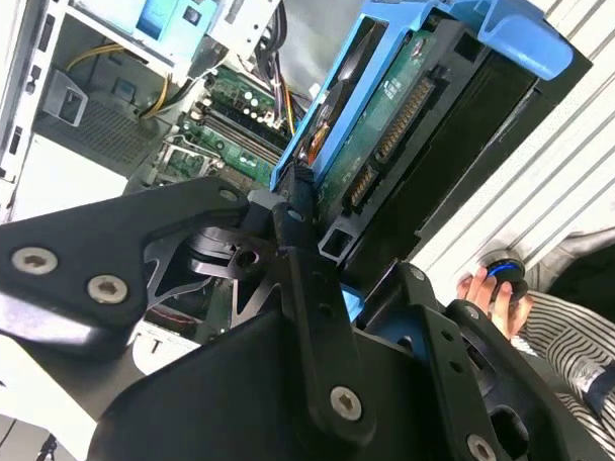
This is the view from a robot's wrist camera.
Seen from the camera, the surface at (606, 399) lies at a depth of 737 millimeters.
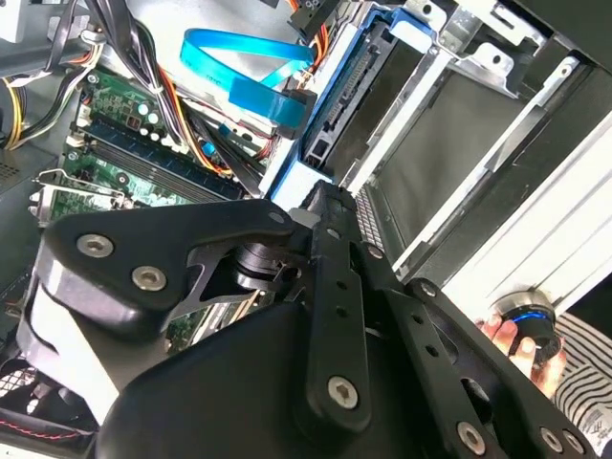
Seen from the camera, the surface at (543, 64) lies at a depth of 145 millimeters.
